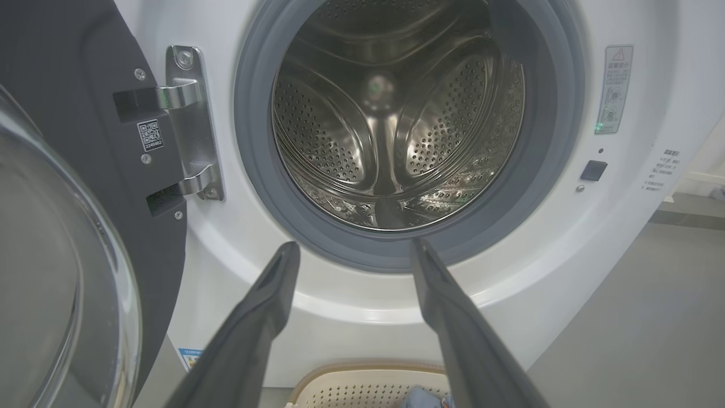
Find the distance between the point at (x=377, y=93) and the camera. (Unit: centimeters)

approx. 54.6 centimeters

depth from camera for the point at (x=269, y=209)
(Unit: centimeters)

approx. 28.7 centimeters

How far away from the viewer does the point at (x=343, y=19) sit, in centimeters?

approx. 44.6 centimeters

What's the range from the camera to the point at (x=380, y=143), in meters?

approx. 0.598 meters

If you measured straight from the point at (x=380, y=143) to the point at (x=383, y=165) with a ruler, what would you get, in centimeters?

approx. 5.0 centimeters

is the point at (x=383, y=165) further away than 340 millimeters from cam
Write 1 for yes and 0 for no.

1

